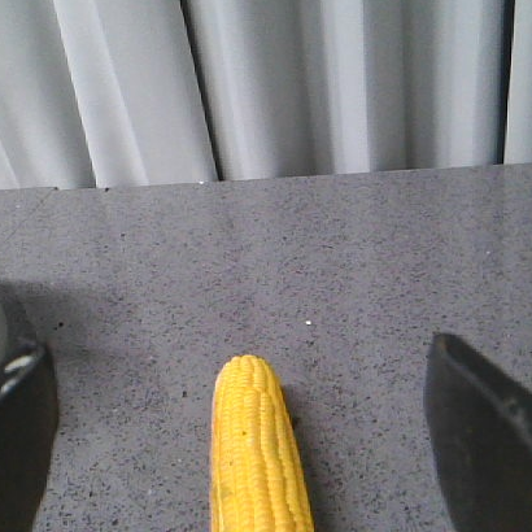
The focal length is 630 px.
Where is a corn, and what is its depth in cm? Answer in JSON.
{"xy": [257, 485], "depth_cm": 30.6}
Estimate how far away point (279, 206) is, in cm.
64.6
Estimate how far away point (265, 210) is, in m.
0.643
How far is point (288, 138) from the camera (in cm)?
72.0
